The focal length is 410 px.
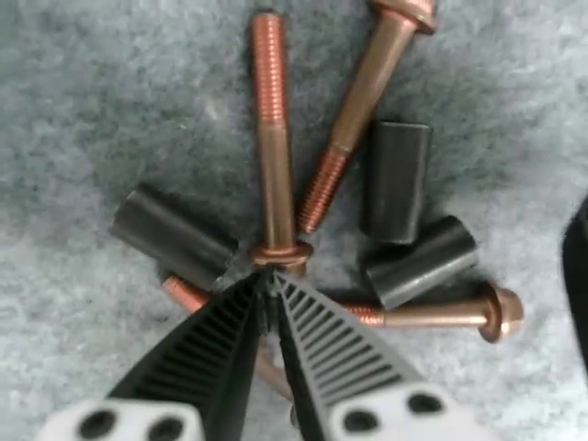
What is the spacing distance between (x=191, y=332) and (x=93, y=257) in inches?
2.18

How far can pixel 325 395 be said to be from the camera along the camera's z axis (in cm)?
8.0

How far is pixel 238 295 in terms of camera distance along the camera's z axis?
0.116 metres

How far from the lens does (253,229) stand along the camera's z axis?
13.4cm

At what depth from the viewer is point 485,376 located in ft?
0.520

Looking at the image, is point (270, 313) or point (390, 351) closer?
point (390, 351)

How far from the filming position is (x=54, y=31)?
0.115m

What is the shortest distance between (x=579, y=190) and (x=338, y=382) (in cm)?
10.8

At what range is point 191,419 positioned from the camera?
7.1 cm

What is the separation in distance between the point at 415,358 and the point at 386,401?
0.087 metres

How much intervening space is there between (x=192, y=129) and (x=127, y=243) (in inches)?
1.54

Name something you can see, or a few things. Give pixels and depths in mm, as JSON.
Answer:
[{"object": "copper bolt", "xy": [273, 155], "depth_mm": 120}, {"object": "leaning sleeve", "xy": [174, 240], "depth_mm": 124}, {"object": "upright-lying sleeve", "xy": [396, 182], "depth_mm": 119}, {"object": "short sleeve", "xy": [421, 260], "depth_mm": 130}, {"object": "grey felt", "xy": [92, 111], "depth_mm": 122}]

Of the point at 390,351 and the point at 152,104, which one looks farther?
the point at 152,104

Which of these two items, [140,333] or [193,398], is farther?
[140,333]

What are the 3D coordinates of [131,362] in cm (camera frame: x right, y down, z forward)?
(-5.8, 5.1, 14.8)

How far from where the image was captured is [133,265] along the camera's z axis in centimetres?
13.7

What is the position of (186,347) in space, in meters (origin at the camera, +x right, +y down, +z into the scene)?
(-0.025, 0.029, 0.095)

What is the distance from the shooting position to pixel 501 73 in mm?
123
